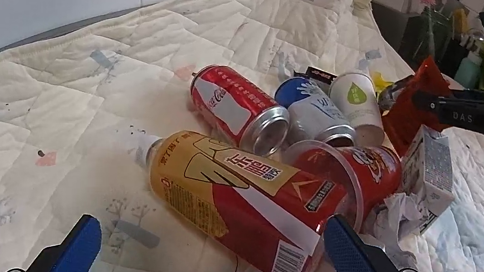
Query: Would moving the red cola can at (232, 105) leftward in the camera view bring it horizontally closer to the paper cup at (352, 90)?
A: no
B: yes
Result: A: no
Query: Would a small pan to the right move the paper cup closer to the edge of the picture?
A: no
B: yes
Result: A: no
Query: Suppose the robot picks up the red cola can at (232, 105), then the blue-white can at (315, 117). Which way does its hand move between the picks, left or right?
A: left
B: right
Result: B: right
